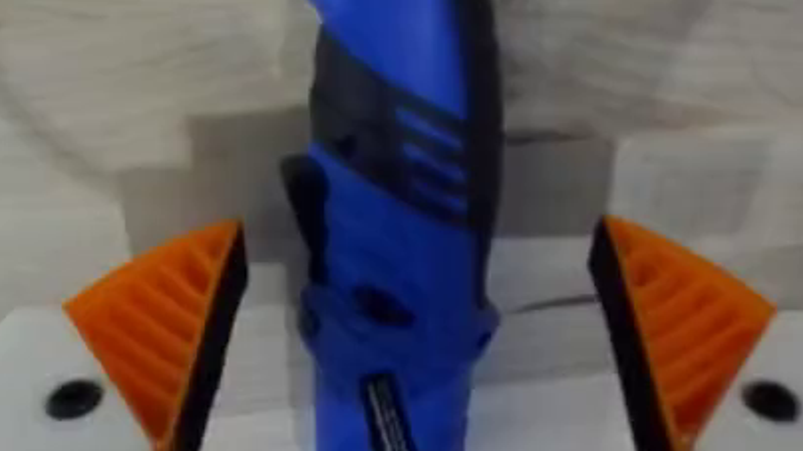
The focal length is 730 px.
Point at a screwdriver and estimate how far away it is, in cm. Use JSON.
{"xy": [398, 104], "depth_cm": 16.2}
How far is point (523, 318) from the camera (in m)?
0.24
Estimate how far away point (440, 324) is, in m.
0.19
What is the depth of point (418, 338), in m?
0.19
